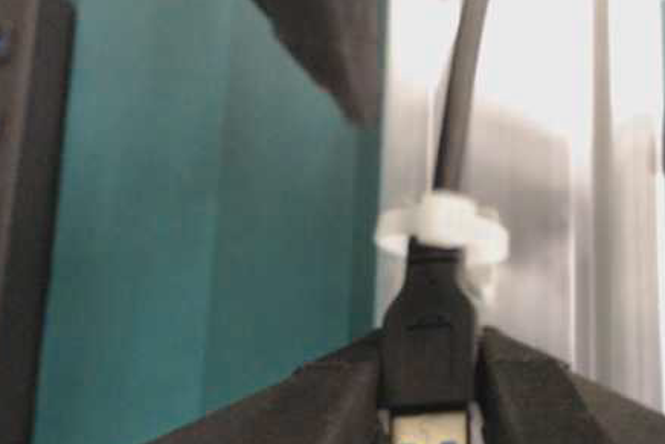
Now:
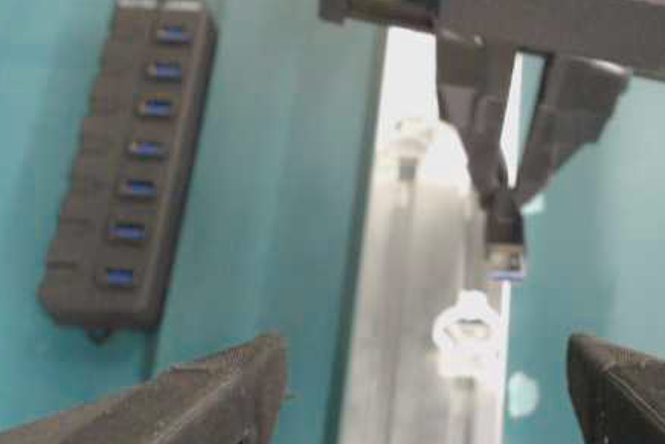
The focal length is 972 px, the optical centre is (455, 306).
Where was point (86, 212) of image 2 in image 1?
out of view
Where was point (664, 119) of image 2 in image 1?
out of view
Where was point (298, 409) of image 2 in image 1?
out of view
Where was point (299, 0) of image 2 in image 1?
out of view
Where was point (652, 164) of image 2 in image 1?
out of view
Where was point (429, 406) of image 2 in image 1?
out of view
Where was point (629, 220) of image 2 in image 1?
out of view
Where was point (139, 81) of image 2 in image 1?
out of view
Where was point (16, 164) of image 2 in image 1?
out of view
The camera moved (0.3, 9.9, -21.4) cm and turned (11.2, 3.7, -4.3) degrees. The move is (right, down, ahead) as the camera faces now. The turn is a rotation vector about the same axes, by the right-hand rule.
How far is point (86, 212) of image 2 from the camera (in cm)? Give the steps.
In image 1: out of view, so can't triangulate
Depth by eye ≈ 40.6 cm
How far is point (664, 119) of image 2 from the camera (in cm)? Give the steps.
In image 1: out of view, so can't triangulate
Depth by eye ≈ 45.2 cm
